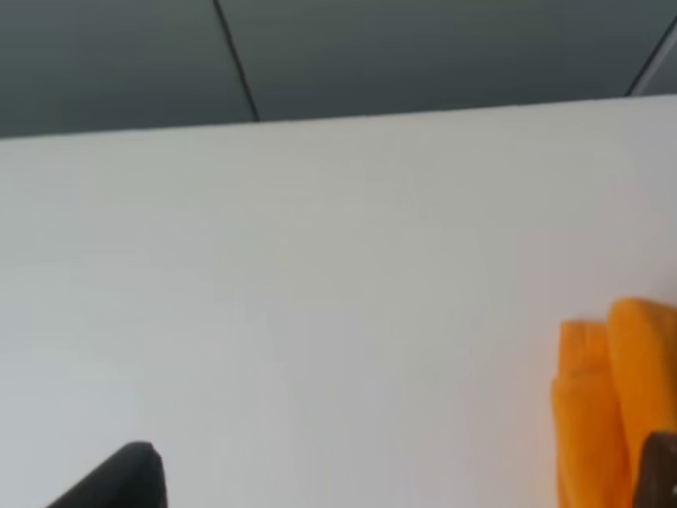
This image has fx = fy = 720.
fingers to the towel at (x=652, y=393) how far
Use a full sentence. The towel at (x=652, y=393) lies roughly 0.300 metres from the fingertips.
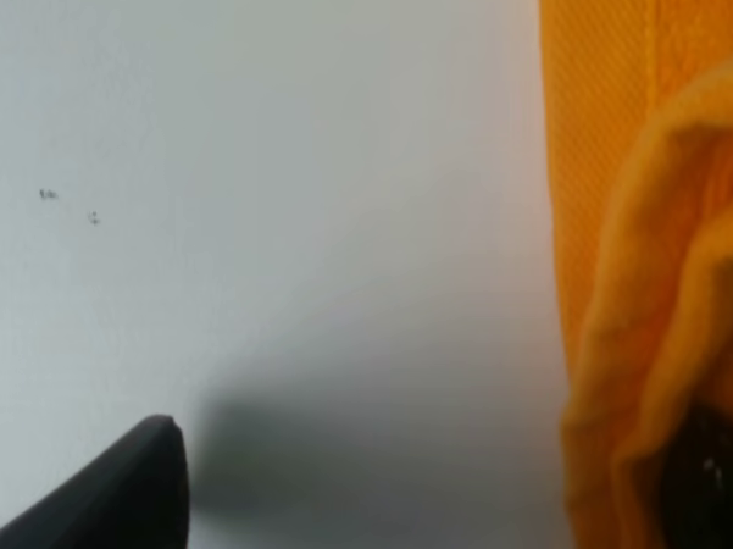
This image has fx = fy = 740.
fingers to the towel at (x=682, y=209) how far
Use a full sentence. The towel at (x=682, y=209) lies roughly 0.056 metres from the fingertips.
